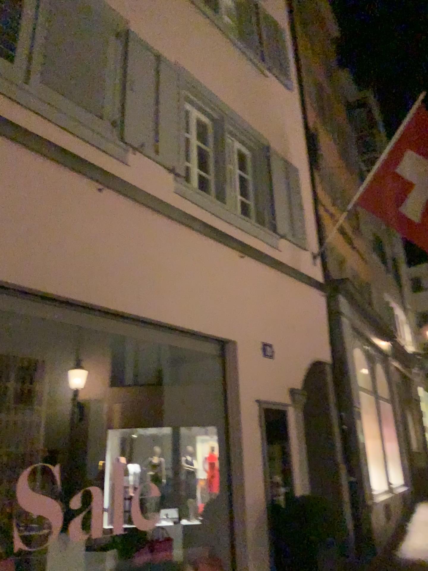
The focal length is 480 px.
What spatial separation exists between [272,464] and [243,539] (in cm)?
67

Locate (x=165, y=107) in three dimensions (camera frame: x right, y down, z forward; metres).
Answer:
(-0.47, -1.68, 4.64)

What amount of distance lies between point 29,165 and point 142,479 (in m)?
2.82

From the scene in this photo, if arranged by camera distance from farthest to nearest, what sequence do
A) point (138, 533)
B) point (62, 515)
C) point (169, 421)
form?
1. point (169, 421)
2. point (138, 533)
3. point (62, 515)

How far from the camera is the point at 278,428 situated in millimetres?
4527

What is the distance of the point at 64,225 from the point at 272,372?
264 cm

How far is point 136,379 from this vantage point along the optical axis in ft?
15.6

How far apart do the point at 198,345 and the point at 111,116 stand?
2.16 m

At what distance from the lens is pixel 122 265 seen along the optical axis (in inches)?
146

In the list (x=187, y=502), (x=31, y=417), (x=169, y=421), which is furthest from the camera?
(x=169, y=421)

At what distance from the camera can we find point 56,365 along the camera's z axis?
14.3 feet

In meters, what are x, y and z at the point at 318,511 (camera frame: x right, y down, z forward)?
(0.90, 1.97, 4.07)

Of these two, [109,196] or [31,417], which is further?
[31,417]

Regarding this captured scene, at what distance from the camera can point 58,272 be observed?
3.23m

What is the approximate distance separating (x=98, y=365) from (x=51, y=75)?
2.55m

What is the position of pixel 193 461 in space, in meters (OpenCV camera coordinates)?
(-0.18, 1.73, 4.53)

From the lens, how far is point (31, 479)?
3.67 meters

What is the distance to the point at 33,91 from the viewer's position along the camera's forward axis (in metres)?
3.45

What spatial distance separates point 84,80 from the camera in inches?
153

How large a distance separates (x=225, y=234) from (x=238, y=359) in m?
1.27

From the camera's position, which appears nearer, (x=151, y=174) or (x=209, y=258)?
(x=151, y=174)

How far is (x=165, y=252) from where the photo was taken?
162 inches
